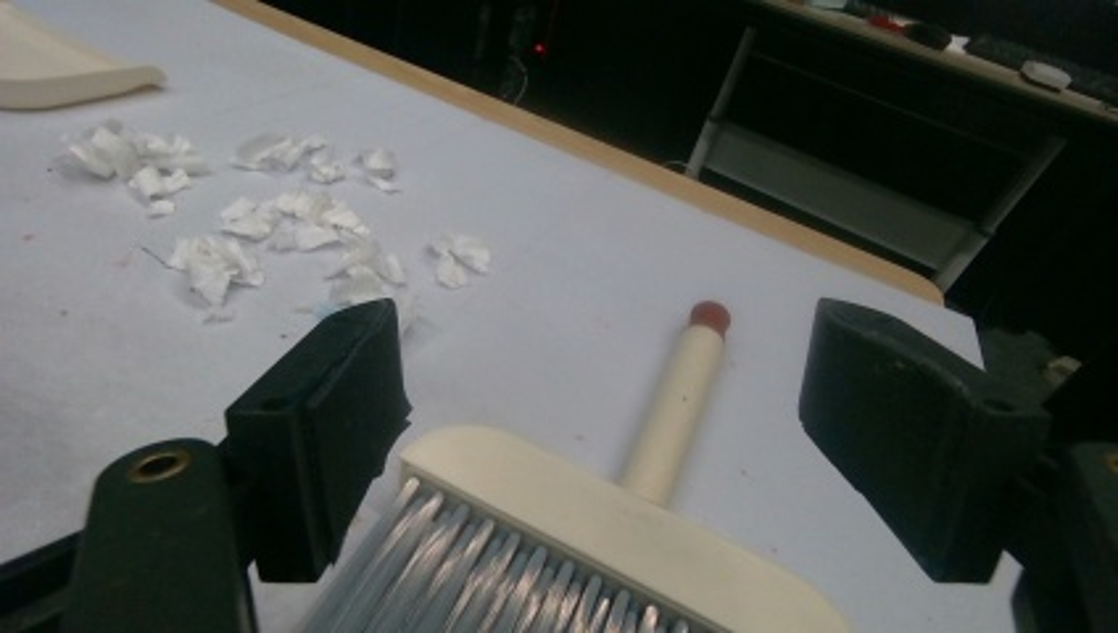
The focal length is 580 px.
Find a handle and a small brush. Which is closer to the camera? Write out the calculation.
Handle: at (663, 447), depth ≈ 23.9 cm
Small brush: at (515, 547), depth ≈ 18.5 cm
Depths: 18.5 < 23.9
Closer: small brush
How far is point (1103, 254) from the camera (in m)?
1.415
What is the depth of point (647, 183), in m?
0.501
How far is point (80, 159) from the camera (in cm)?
30.4
